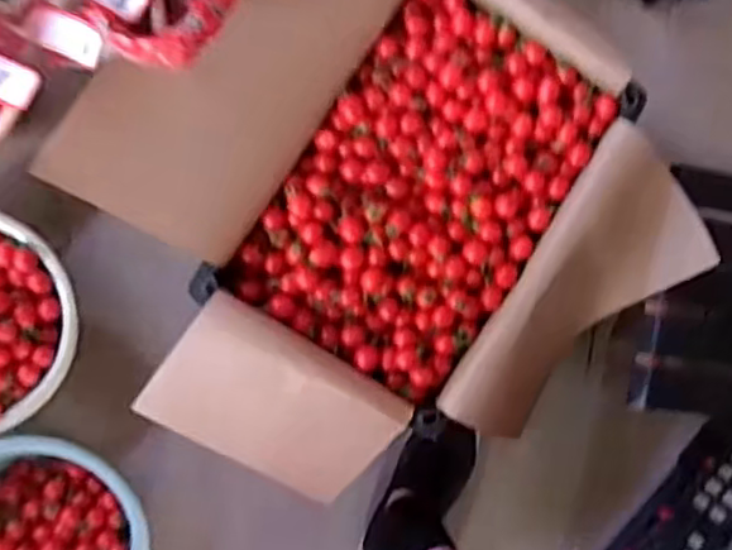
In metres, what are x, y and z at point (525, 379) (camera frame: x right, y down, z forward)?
(0.180, 0.115, 0.887)

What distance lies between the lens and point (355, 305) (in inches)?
32.68

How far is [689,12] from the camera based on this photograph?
1.062 meters

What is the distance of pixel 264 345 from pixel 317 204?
0.146 meters

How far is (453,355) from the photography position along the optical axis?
828mm

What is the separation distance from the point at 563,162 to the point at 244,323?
13.92 inches

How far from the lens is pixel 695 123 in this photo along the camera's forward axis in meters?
1.058

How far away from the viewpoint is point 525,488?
1139 millimetres

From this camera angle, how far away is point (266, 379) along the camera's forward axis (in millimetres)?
806

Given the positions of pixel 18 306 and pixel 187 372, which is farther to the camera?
pixel 18 306

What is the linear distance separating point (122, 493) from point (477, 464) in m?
0.452

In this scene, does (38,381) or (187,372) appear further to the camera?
(38,381)

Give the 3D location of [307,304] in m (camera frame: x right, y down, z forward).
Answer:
(-0.051, 0.027, 0.829)

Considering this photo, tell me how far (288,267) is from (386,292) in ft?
0.325

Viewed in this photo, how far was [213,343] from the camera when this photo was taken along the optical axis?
0.801 meters

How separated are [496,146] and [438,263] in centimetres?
13.4

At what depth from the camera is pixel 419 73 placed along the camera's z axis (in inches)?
31.83

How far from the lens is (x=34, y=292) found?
99.1 centimetres

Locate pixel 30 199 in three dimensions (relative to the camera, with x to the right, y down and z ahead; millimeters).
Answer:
(-385, -92, 1040)

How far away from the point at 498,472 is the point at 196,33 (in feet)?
2.511
